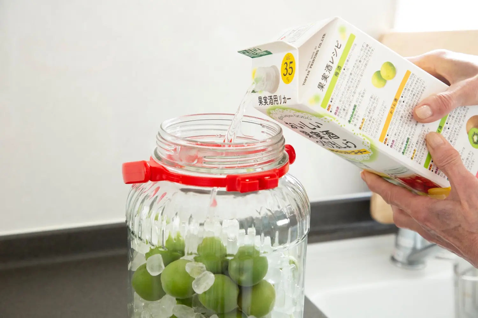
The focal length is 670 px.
the red clamp lever len	14.4 cm.
width (the green plum @ [247, 266])	3.4 cm.
the green plum @ [247, 266] camera range	60.0 cm.
